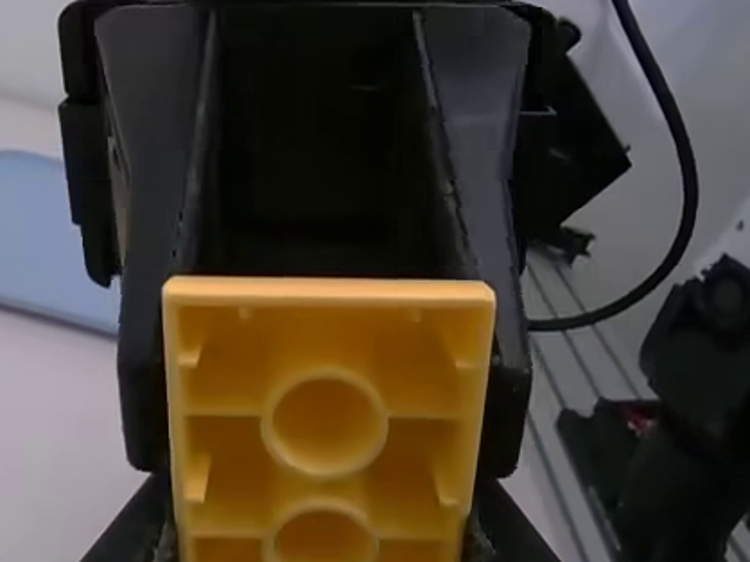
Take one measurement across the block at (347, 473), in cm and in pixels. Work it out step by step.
True span ~ 2.9 cm
Endpoints: (173, 473), (474, 473)
Span in pixels = 474 - 173 = 301 px
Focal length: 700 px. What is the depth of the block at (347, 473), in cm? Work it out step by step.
Distance from the camera = focal length * true span / span in pixels = 700 * 2.9 / 301 = 6.7 cm
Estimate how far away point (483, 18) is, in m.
0.12
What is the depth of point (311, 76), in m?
0.13
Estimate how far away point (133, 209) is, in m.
0.09
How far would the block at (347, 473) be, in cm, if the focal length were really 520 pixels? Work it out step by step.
Distance from the camera = focal length * true span / span in pixels = 520 * 2.9 / 301 = 5.0 cm
